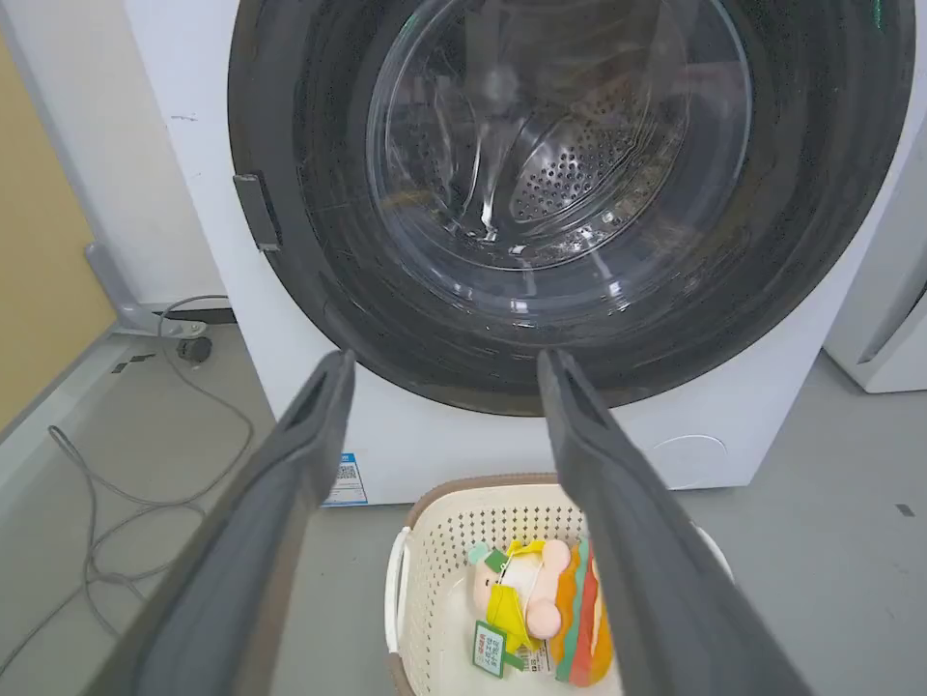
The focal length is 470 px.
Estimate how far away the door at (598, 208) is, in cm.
36.1
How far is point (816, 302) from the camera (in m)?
0.450
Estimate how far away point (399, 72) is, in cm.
36.2
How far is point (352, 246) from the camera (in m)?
0.407
